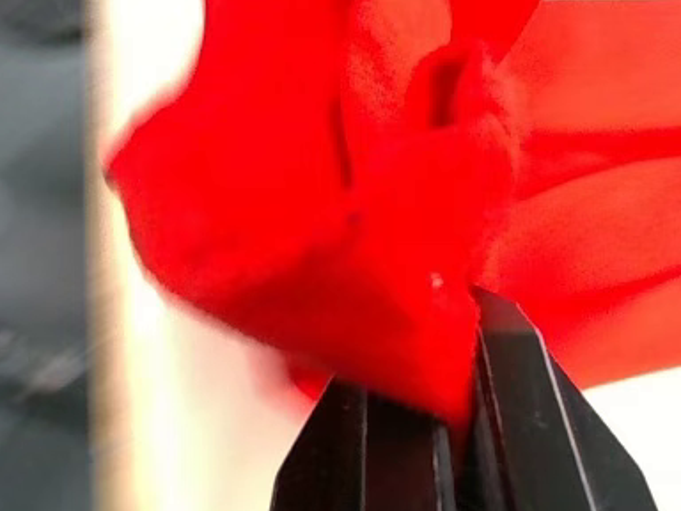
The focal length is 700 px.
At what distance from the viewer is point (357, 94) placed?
8.1 centimetres

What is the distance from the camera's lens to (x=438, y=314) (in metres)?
0.067

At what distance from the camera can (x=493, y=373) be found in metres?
0.065

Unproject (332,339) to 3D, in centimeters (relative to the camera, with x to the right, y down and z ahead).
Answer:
(-0.1, 0.8, 6.7)

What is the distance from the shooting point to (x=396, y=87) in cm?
8.4

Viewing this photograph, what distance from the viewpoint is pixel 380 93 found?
8.2cm

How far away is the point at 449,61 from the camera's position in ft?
0.299

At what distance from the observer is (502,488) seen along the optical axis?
0.197 feet

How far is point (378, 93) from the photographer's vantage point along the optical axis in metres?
0.082

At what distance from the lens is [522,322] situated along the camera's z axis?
0.231 ft
